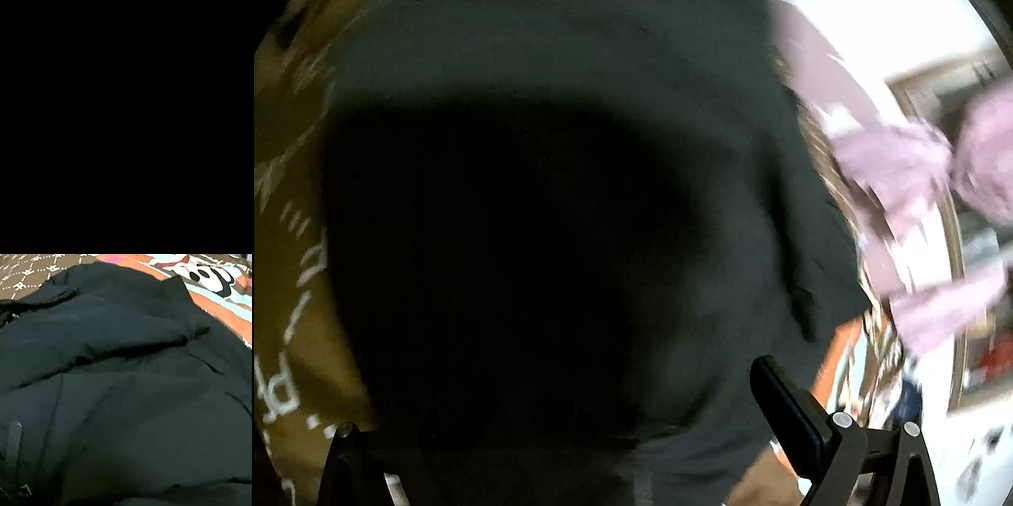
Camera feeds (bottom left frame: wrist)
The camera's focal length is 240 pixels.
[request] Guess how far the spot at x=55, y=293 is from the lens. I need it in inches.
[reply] 15.9 inches
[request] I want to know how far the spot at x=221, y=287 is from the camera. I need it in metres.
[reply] 0.668 metres
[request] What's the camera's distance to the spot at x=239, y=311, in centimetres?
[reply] 45.0 centimetres
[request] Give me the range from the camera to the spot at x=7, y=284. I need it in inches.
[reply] 20.9 inches
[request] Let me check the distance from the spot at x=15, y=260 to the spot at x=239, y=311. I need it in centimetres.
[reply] 67.2 centimetres
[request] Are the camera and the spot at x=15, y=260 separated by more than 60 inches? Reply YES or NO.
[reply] NO
